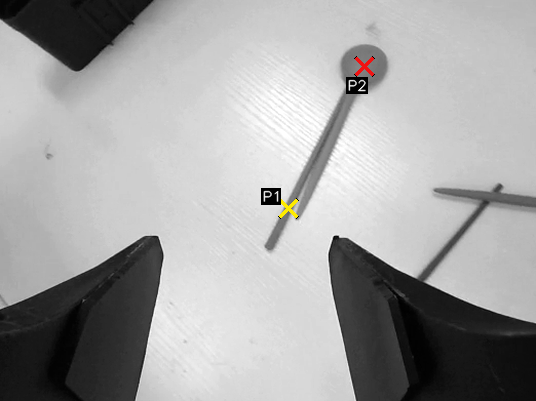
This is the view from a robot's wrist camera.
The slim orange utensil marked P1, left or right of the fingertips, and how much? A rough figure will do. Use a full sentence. With respect to the gripper tips, the lateral displacement of the slim orange utensil marked P1 is 4 cm right.
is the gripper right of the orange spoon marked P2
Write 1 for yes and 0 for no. 0
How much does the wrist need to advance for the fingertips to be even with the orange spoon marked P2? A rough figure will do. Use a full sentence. The axial distance from the jaws to the orange spoon marked P2 is 24 cm.
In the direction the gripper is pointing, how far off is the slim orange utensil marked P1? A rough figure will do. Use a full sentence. Depth-wise, along the approach, the slim orange utensil marked P1 lies in front of the fingers by 14 cm.
